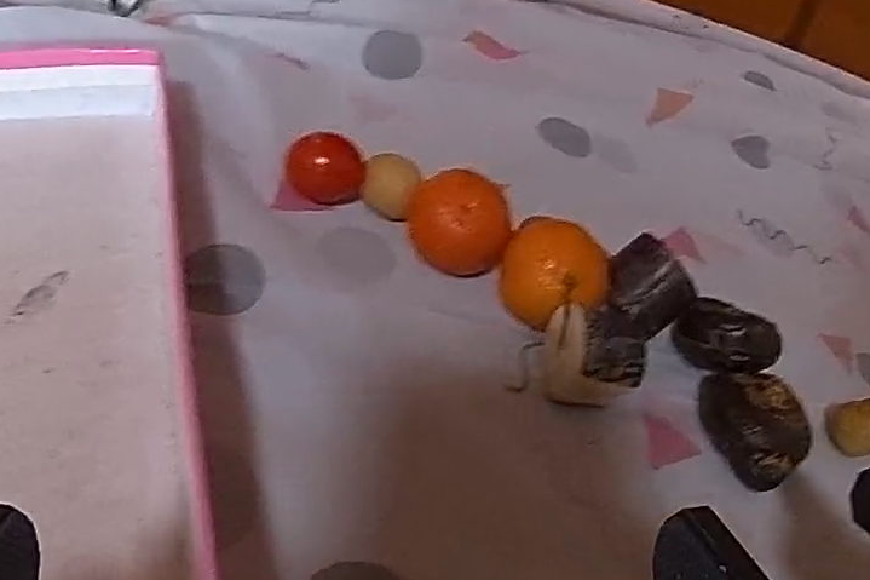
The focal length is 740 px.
Q1. The gripper's maximum opening is 0.015 meters. Is the red tomato @ 324,167 narrow enough to go between the fingers?
A1. no

Q2. If the robot picked up the small pale fruit @ 391,183, which way would it have to carry it in the image to reach the small tan fruit @ 860,424, down or up?
A2. down

Q3. right or left: where does the small tan fruit @ 860,424 have to go to get to the red tomato @ 324,167?
A3. left

Q4. Given the small tan fruit @ 860,424, is the red tomato @ 324,167 down or up from it in the picture?
A4. up

